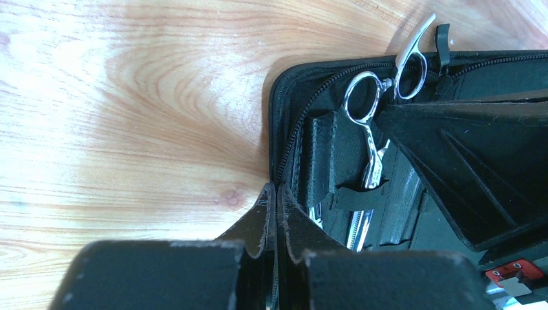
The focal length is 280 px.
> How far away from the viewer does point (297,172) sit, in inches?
6.1 inches
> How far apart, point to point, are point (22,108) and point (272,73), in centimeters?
9.5 centimeters
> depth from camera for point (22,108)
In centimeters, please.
9.7 centimeters
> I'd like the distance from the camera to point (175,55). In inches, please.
4.3 inches
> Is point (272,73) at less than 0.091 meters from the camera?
no
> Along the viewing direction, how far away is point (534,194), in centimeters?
10.4 centimeters
